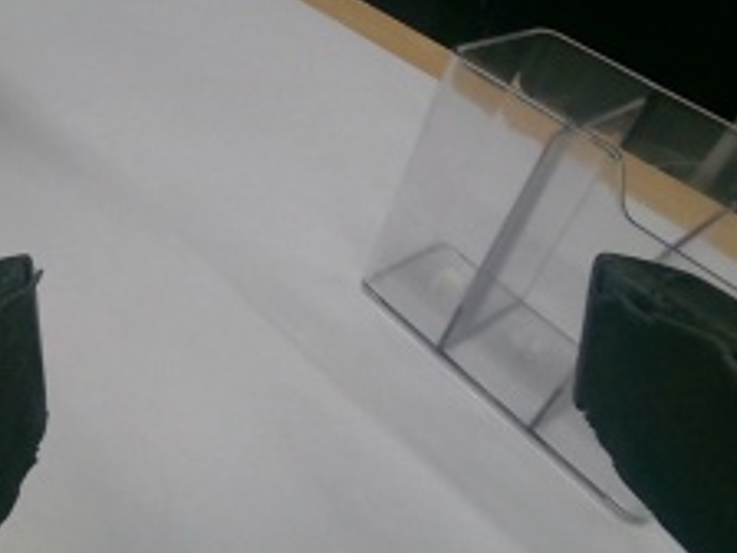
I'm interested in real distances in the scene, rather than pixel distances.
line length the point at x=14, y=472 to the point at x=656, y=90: 23 cm
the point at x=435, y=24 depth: 163 cm
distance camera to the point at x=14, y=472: 8 cm
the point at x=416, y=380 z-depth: 26 cm
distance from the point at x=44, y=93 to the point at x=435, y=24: 142 cm
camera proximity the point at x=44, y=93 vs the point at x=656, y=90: the point at x=656, y=90
